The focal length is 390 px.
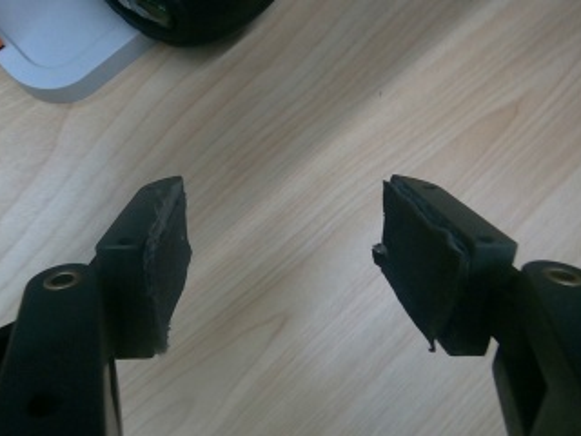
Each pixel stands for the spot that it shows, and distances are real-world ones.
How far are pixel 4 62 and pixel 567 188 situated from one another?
246 mm

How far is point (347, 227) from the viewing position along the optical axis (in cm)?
16.8

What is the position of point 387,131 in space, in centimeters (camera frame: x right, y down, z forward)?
(4.3, -3.8, 17.8)

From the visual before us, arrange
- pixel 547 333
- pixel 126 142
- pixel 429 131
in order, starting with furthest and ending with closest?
pixel 429 131
pixel 126 142
pixel 547 333

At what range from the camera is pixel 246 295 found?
156 millimetres

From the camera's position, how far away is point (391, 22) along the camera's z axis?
0.19 metres

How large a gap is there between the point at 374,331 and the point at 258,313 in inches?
1.87

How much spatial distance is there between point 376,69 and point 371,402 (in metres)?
0.14

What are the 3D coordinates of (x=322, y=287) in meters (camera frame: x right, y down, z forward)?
(0.013, 0.028, 0.162)

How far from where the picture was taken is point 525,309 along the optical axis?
7.0 cm

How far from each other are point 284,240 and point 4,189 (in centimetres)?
11.5

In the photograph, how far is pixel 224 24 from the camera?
15.6 centimetres

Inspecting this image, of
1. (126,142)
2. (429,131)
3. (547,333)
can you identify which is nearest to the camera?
(547,333)

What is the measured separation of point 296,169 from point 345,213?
0.03 metres

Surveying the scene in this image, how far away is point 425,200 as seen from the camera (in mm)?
91

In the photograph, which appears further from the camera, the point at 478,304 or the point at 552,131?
the point at 552,131

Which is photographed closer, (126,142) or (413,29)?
(126,142)

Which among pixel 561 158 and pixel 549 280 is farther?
pixel 561 158

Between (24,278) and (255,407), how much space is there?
10.3cm

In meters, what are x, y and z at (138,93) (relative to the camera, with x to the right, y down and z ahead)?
(-0.066, -0.054, 0.164)

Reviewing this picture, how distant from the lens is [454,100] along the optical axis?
186 mm

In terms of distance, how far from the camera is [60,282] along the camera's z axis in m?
0.07

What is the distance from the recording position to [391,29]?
0.19 meters
